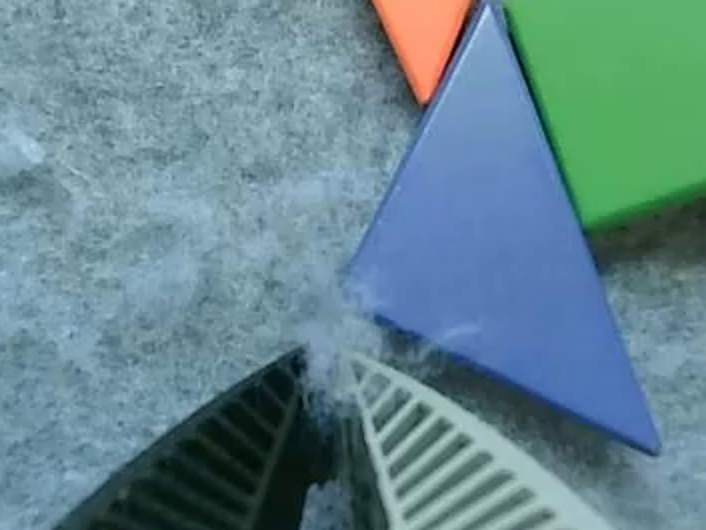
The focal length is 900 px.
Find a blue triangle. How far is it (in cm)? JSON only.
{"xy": [475, 257], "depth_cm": 12.0}
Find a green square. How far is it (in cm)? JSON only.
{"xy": [683, 83], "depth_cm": 11.4}
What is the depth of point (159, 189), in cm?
13.6
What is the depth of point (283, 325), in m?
0.133
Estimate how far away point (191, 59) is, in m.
0.136
